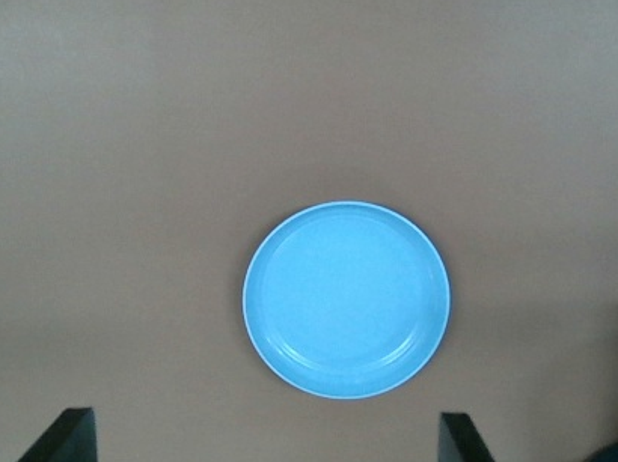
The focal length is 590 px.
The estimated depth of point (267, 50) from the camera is 537 millimetres.
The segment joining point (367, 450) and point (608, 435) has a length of 253 millimetres.
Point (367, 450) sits 618 millimetres from the camera.
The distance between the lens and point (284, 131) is 552 millimetres.
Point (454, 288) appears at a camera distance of 582 millimetres.
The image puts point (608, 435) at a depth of 611 millimetres.
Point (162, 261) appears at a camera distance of 579 millimetres.
